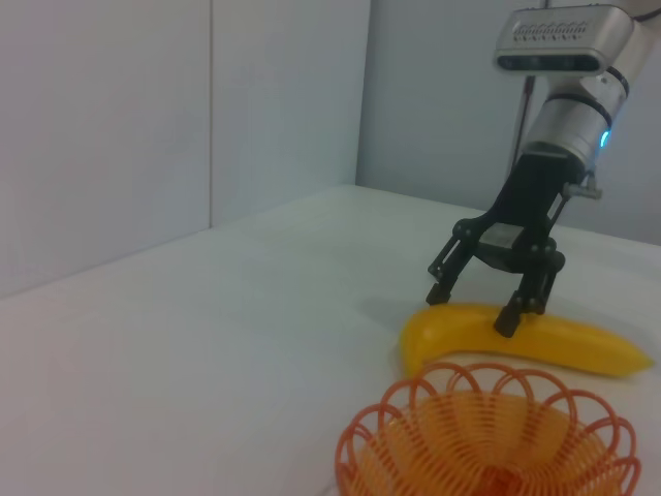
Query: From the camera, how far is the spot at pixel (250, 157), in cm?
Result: 77.5 cm
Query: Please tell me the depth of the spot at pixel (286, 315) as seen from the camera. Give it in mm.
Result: 542 mm
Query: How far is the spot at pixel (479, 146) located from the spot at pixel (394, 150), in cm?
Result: 13.8 cm
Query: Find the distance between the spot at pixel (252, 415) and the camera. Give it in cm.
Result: 40.0 cm
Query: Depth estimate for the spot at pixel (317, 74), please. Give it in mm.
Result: 869 mm
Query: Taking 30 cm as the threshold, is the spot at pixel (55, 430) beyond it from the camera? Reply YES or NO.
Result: YES
